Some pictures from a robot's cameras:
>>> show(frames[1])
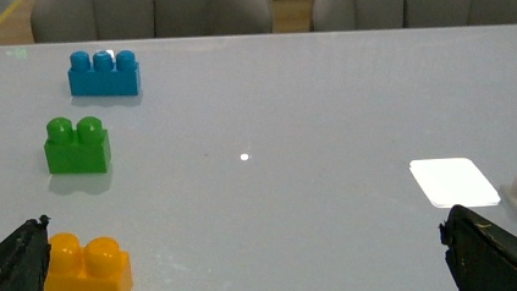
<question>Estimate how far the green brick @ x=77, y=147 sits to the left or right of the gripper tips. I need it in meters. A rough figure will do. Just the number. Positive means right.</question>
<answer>-0.13</answer>
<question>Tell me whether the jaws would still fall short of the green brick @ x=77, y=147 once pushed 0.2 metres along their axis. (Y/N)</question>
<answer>Y</answer>
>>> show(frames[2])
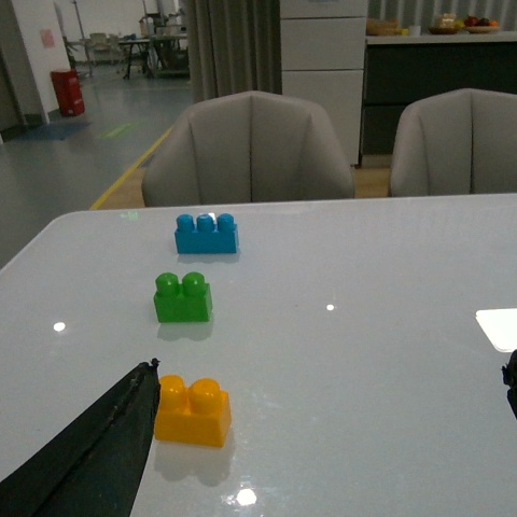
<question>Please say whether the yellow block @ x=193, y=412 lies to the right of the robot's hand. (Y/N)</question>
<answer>N</answer>
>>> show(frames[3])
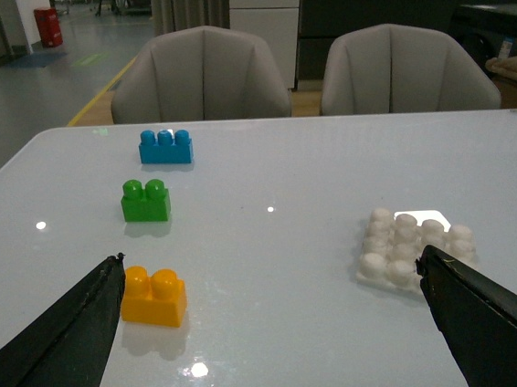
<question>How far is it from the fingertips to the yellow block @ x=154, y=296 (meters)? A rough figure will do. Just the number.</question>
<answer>0.29</answer>
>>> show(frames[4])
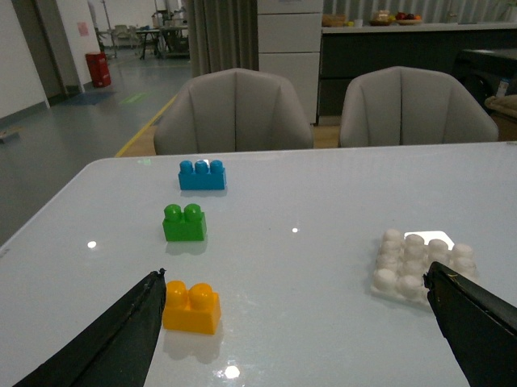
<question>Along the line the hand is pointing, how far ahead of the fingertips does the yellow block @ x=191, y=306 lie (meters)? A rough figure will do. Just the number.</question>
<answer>0.18</answer>
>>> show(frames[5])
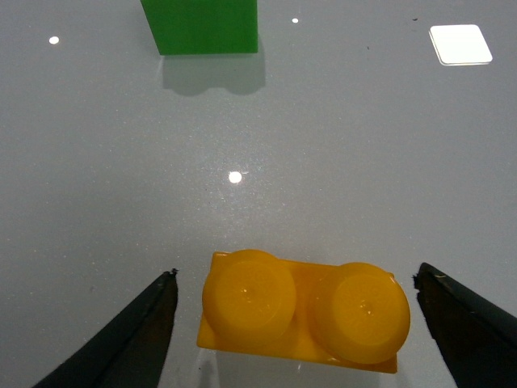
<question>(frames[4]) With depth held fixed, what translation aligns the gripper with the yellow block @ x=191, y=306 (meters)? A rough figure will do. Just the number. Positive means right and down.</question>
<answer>-0.08, 0.22</answer>
